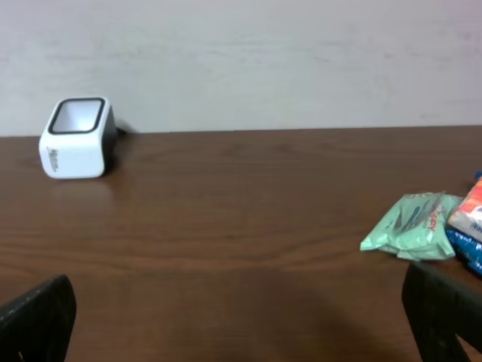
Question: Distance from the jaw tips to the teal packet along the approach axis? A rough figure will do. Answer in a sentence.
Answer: Counting only the direction the gripper points, the teal packet is ahead of the jaw tips by 8 in.

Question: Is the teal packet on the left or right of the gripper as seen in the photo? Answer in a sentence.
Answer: Relative to the gripper, the teal packet is on the right.

